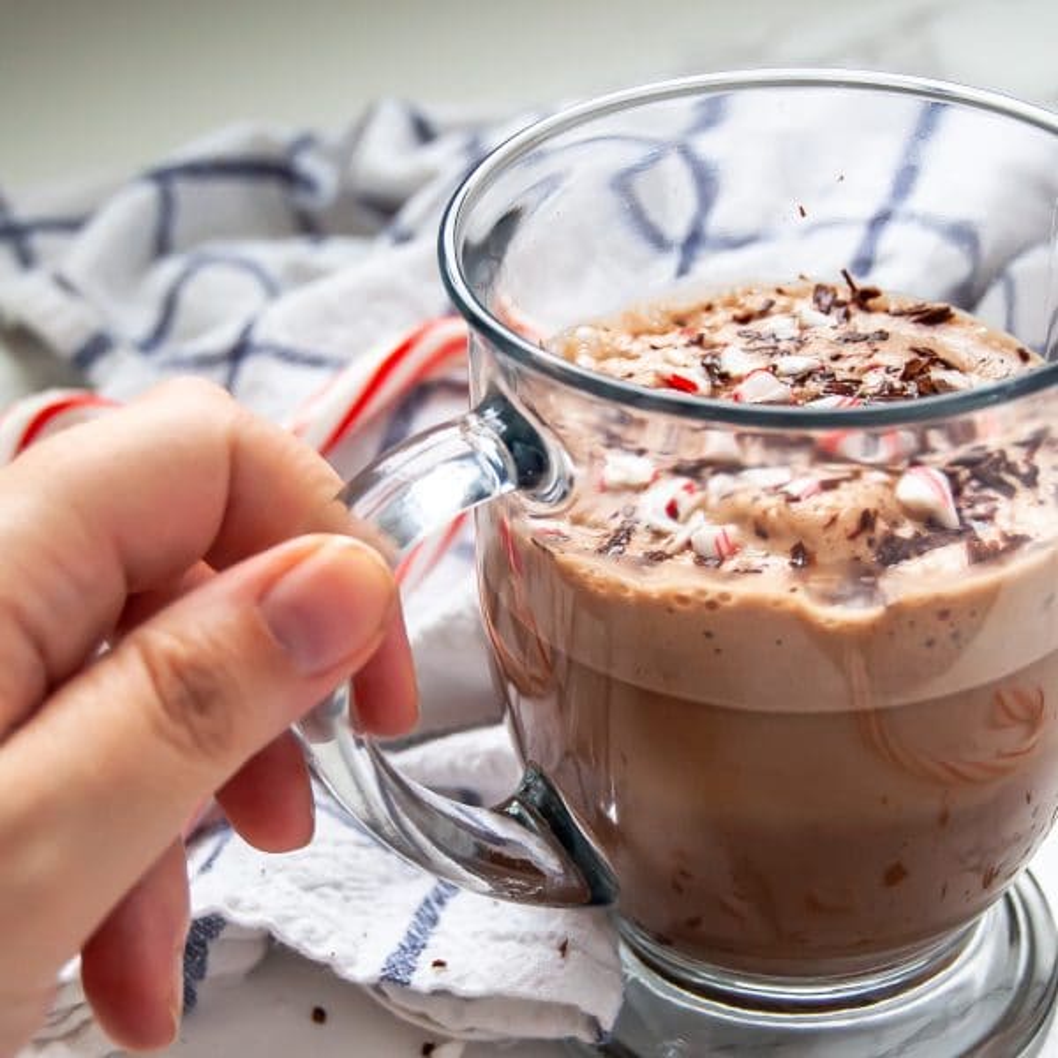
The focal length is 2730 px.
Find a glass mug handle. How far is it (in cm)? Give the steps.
Location: (357, 764)
Edges: (441, 425), (473, 891)
Apparent span = √((473 - 441)² + (891 - 425)²) = 467 px
True span ≈ 5.8 cm
Depth = focal length × true span / apparent span = 2730 × 5.8 / 467 = 33.9 cm
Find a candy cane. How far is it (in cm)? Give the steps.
Location: (379, 381)
Edges: (298, 434), (464, 325)
Apparent span = √((464 - 298)² + (434 - 325)²) = 199 px
True span ≈ 3.4 cm
Depth = focal length × true span / apparent span = 2730 × 3.4 / 199 = 46.6 cm
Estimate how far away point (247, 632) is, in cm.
30.3
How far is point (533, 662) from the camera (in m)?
0.35
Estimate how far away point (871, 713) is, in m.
0.32
